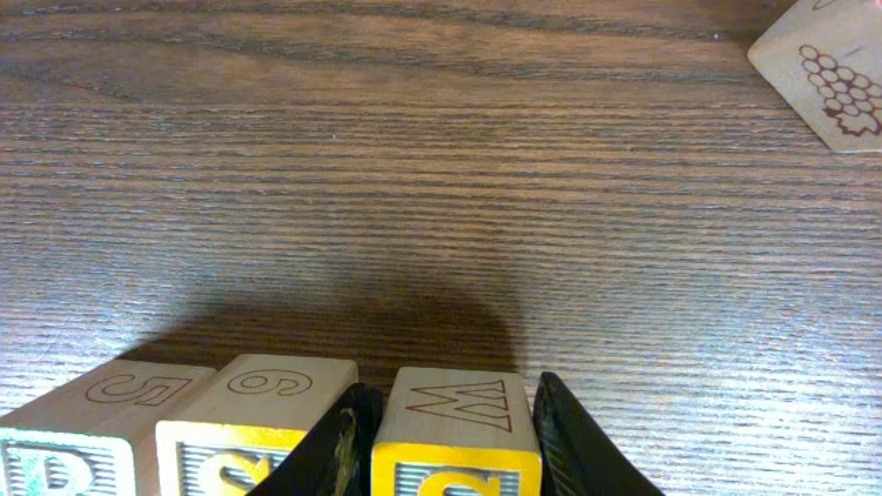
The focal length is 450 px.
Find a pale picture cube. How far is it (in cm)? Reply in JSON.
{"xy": [458, 445], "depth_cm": 7.6}
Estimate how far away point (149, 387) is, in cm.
10.0
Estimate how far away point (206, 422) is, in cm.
8.2
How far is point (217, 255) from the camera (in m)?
0.11
